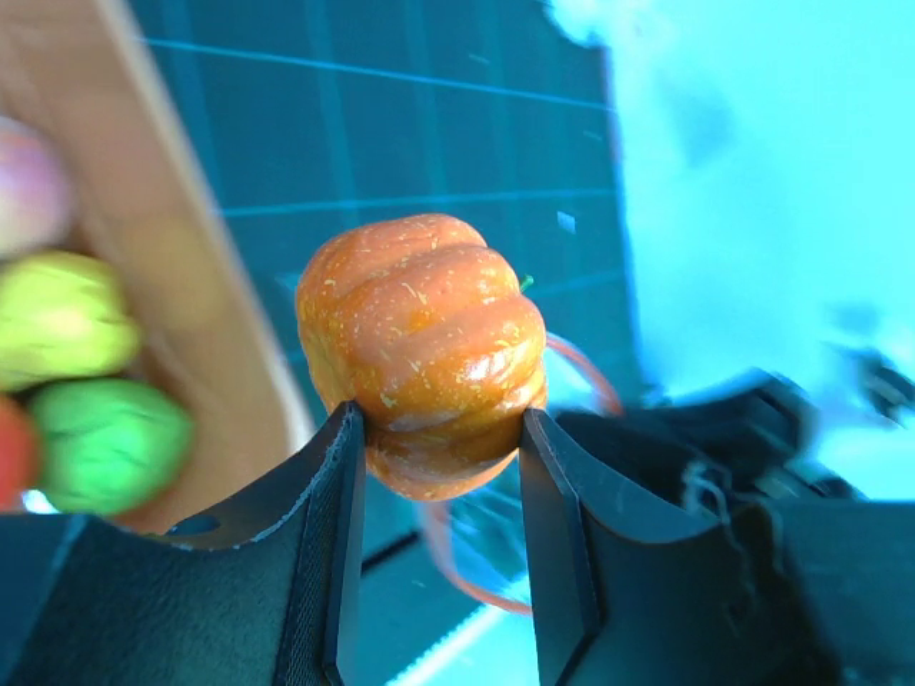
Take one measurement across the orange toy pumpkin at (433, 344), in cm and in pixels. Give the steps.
Actual size: about 5.0 cm
Endpoints: (348, 399), (519, 290)
Size in the image = sqrt((519 - 348)^2 + (399 - 290)^2) = 203 px
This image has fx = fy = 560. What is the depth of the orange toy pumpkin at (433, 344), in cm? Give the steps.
Depth = focal length * actual size / size in the image = 560 * 5.0 / 203 = 13.8 cm
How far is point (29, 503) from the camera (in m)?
0.251
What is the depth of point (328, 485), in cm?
9.1
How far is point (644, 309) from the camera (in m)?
0.823
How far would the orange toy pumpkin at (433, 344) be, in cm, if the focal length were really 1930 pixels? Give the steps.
Depth = focal length * actual size / size in the image = 1930 * 5.0 / 203 = 47.5 cm
